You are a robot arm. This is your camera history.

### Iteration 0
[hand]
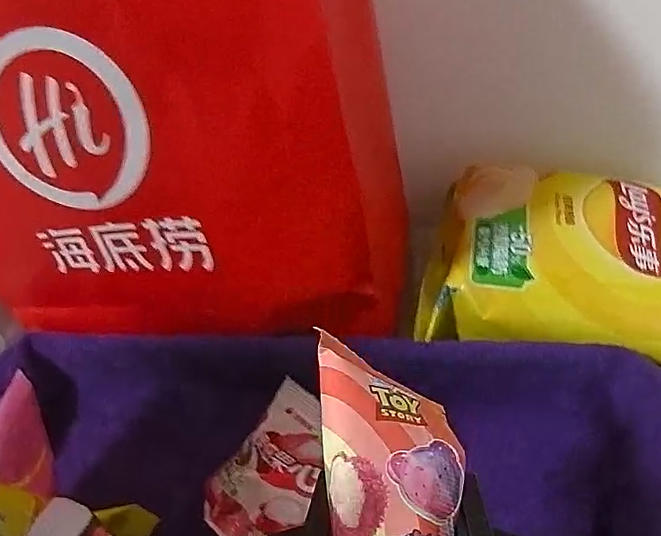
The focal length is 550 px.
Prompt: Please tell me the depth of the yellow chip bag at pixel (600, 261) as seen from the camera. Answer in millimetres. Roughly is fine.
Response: About 229 millimetres.

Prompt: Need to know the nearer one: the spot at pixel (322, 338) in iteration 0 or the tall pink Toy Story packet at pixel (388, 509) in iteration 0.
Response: The tall pink Toy Story packet at pixel (388, 509) in iteration 0.


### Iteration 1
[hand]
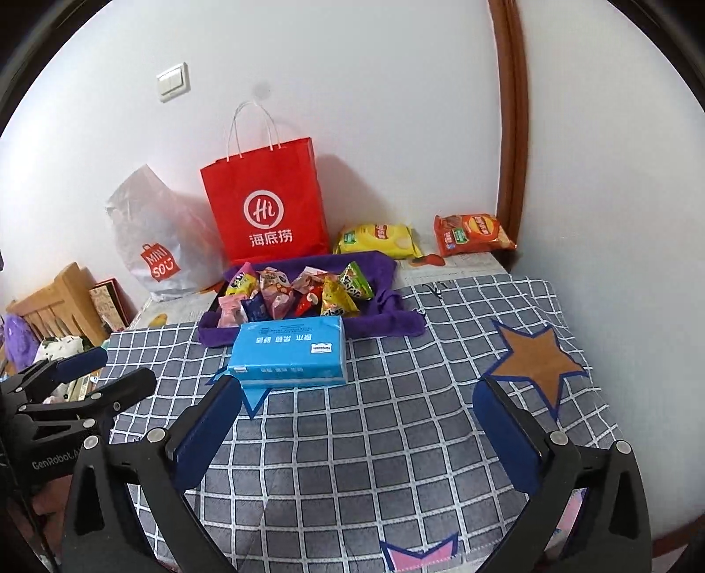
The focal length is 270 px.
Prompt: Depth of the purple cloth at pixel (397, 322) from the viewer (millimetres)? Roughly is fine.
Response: About 408 millimetres.


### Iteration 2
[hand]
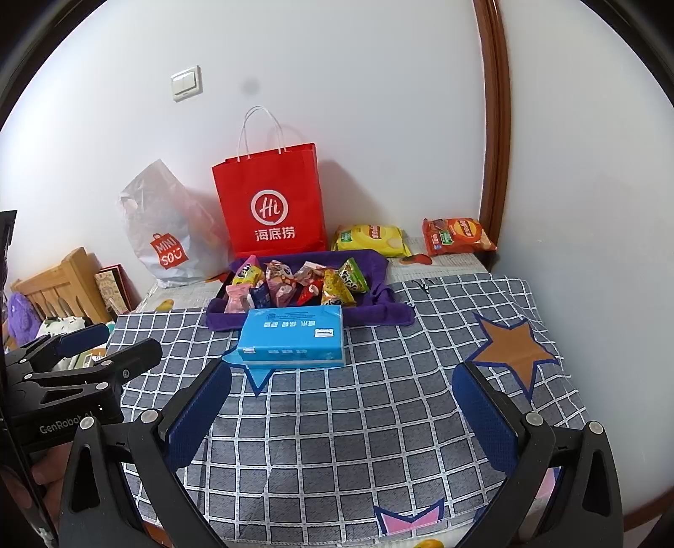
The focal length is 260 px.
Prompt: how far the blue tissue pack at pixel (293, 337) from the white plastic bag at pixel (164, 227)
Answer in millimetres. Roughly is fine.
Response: About 410 millimetres.

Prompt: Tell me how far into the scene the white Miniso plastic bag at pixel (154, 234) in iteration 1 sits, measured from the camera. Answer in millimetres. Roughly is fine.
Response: About 439 millimetres.

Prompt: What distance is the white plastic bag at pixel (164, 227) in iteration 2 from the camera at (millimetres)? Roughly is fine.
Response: About 481 millimetres.

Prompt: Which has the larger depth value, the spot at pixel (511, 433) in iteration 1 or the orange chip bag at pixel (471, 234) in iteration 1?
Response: The orange chip bag at pixel (471, 234) in iteration 1.

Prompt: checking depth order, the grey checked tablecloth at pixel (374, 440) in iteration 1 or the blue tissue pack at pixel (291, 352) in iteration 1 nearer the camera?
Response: The grey checked tablecloth.

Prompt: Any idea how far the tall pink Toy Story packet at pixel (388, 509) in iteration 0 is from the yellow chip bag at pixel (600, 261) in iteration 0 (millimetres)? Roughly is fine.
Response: About 186 millimetres.

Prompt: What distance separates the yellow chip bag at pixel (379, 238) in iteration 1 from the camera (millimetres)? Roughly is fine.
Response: About 591 millimetres.

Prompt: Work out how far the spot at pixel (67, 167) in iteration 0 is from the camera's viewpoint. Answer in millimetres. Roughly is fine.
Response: About 202 millimetres.

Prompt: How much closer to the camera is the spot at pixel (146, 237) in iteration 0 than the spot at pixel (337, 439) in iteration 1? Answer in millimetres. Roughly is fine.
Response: 69 millimetres.

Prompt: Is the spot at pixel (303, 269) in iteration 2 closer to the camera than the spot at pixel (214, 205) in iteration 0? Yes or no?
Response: No.

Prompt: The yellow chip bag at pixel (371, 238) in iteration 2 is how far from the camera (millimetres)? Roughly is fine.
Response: About 622 millimetres.

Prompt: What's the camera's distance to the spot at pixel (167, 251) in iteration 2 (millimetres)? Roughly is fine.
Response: About 533 millimetres.

